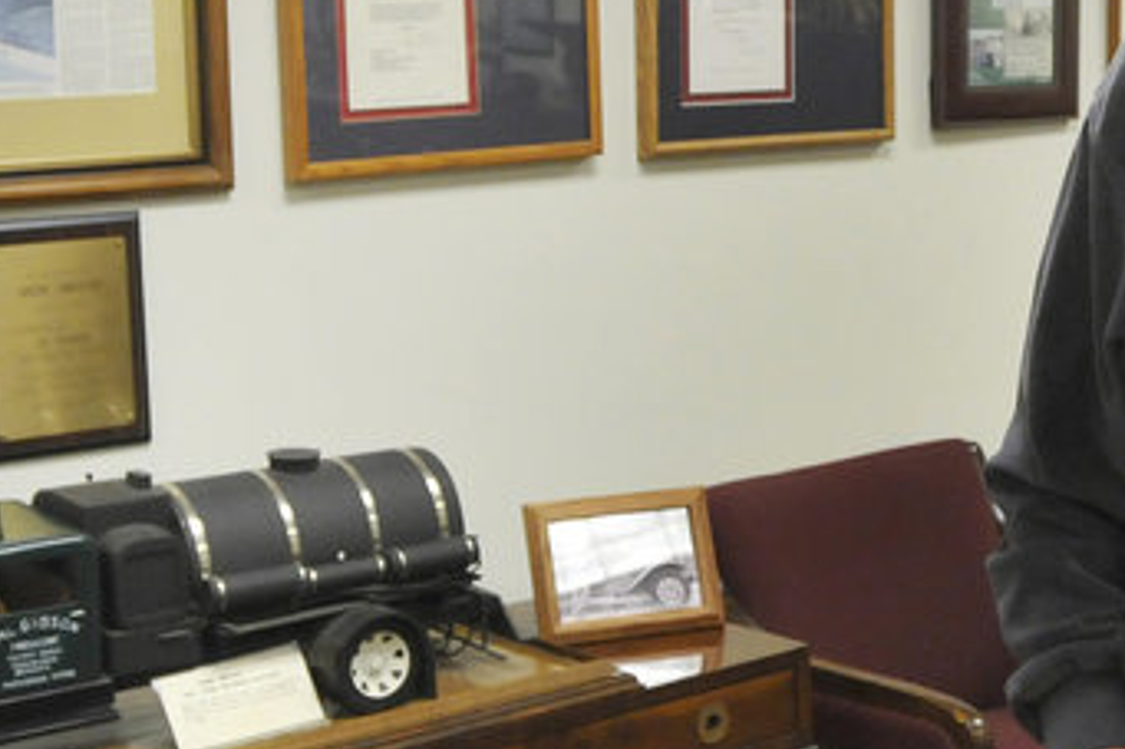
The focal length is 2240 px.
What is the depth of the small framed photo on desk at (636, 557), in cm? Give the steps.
Edges: (529, 578), (716, 557)
Physical span ≈ 23.8 cm
Apparent span = √((716 - 529)² + (578 - 557)²) = 188 px
Depth = focal length × physical span / apparent span = 2240 × 23.8 / 188 = 283.6 cm
